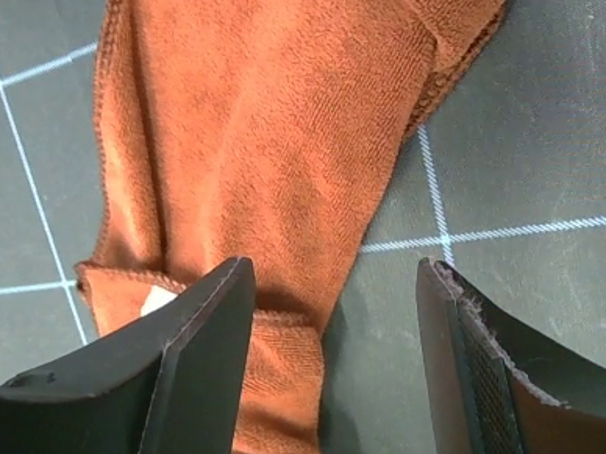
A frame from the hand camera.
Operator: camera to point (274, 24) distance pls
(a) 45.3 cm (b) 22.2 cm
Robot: (b)
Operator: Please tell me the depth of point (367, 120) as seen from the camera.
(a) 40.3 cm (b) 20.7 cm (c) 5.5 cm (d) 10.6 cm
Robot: (b)
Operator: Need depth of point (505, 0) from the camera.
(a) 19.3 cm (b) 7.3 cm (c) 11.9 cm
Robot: (a)
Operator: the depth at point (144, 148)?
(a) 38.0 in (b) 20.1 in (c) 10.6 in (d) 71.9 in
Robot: (c)
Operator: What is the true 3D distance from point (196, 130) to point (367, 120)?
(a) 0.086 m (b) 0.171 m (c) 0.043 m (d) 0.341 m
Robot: (a)
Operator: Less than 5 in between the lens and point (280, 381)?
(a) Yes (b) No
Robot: (b)
